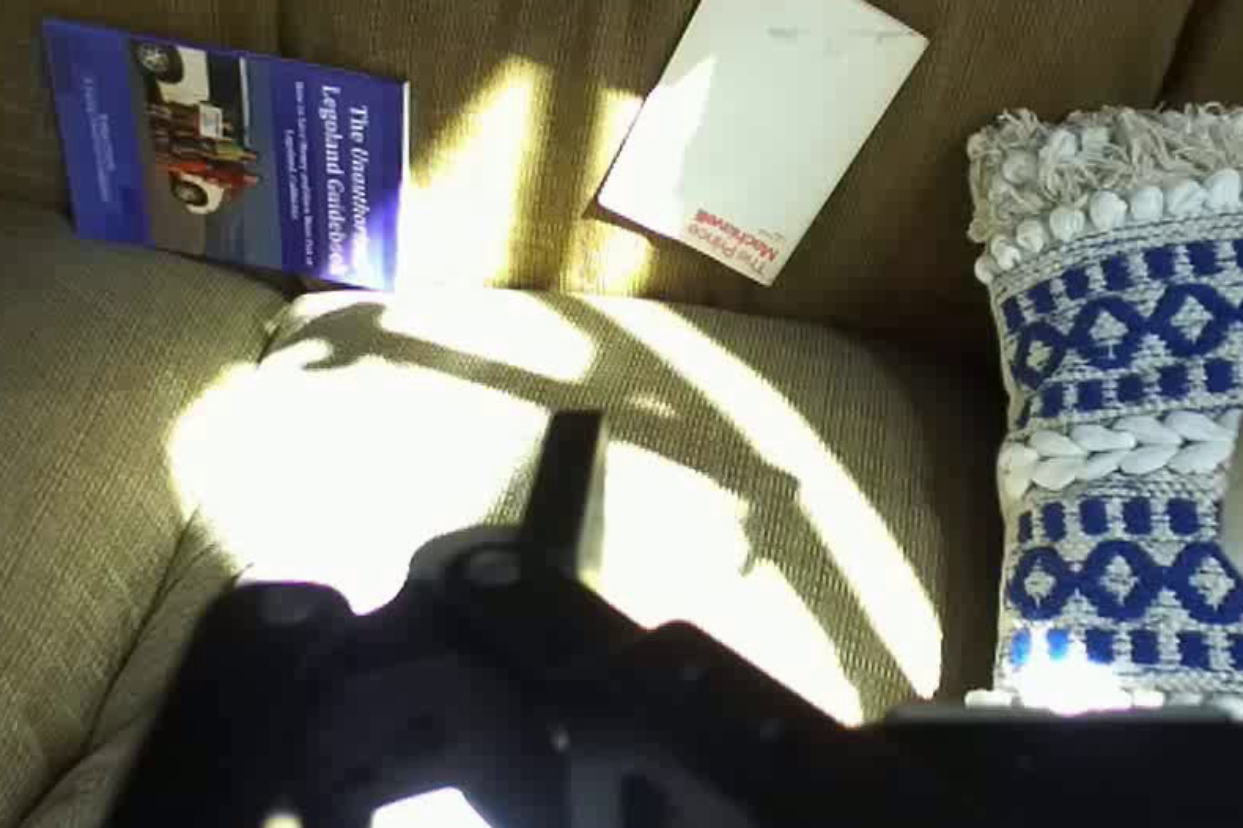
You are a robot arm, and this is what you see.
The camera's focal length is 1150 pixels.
What's the real length of the book at <233, 148>, longest dimension? (in centimetres) Leave out the unit.
=> 23.0
What depth would a depth sensor at the camera report for the book at <233, 148>? (in centimetres) Leave out the unit.
=> 74.7
